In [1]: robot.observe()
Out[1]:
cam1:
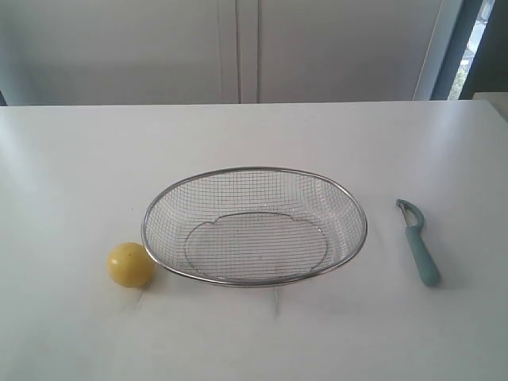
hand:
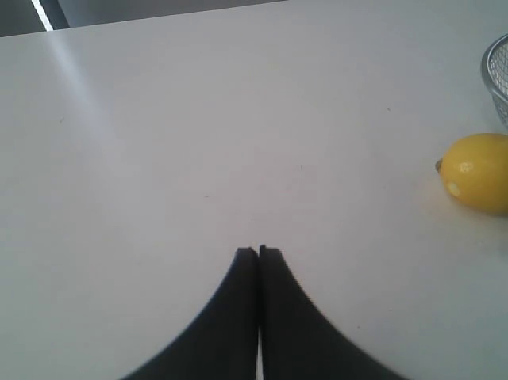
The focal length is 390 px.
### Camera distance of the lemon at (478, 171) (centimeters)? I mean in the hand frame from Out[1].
26.0 cm

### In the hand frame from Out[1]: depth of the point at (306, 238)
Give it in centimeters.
28.5 cm

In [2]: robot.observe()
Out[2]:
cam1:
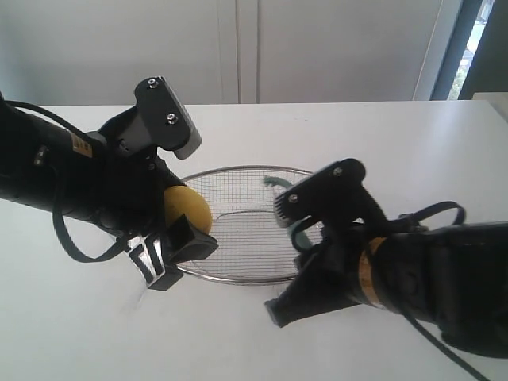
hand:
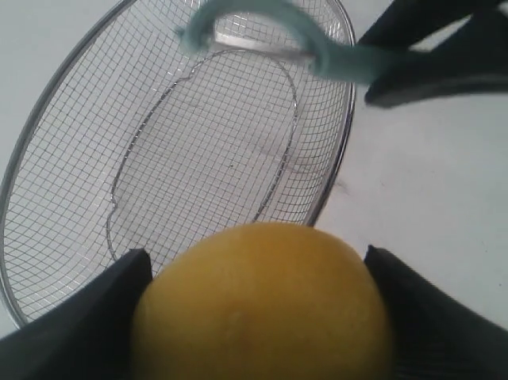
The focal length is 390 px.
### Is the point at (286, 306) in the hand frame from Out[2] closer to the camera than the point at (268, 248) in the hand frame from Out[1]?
yes

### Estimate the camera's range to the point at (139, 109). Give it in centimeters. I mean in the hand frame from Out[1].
45.0 cm

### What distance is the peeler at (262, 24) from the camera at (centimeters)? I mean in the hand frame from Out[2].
32.7 cm

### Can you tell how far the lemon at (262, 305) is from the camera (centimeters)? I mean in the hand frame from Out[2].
7.9 cm

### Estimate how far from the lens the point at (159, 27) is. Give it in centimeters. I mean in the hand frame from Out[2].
32.0 cm

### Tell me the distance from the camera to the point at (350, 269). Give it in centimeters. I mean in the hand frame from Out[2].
8.8 cm

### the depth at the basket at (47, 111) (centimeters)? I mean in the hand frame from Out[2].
28.4 cm

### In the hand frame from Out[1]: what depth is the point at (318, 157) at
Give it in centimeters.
35.0 cm

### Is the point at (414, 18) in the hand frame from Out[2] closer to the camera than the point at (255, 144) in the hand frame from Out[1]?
yes

